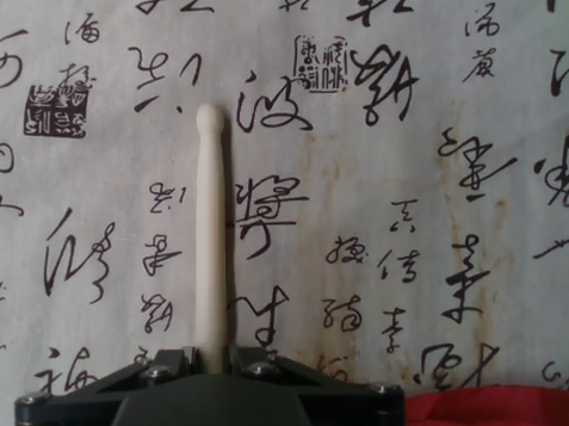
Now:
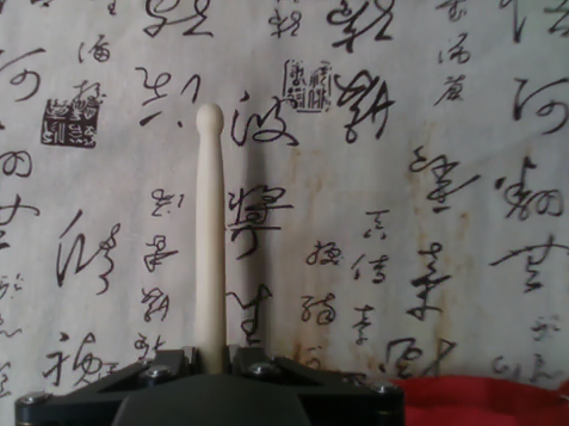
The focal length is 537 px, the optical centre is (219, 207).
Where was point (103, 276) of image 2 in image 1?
[97, 282]
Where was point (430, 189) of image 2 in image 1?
[462, 174]
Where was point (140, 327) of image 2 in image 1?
[140, 339]
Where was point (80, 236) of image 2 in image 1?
[70, 238]
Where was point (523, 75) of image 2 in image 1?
[560, 47]
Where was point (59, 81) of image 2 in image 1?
[43, 65]
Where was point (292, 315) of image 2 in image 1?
[313, 321]
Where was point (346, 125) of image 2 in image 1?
[365, 106]
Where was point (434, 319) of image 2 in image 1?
[474, 321]
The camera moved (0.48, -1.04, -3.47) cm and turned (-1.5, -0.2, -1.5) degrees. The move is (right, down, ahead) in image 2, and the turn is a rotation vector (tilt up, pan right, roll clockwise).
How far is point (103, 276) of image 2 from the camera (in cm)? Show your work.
In image 1: (97, 282)
Lens distortion: small
Corrected for the turn = (97, 282) rotated by (1.5, 0.2, 1.5) degrees = (98, 264)
Shift in y = 264 − 276 = -12 px
Pixels from centre = 264 − 207 = 57 px
Depth = (focal length × move down − pixels from centre × move ahead) / shift = (537 × (-1.04) − 57 × (-3.47)) / (-12) = (-558.48 − (-197.79)) / (-12) = -360.69 / (-12) = 30.1 cm
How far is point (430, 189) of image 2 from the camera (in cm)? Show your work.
In image 1: (462, 174)
Lens distortion: small
Corrected for the turn = (462, 174) rotated by (1.5, 0.2, 1.5) degrees = (466, 166)
Shift in x = 466 − 430 = 36 px
Pixels from centre = 466 − 219 = 247 px
Depth = (focal length × move right − pixels from centre × move ahead) / shift = (537 × 0.48 − 247 × (-3.47)) / 36 = (257.76 − (-857.09)) / 36 = 1114.85 / 36 = 31.0 cm
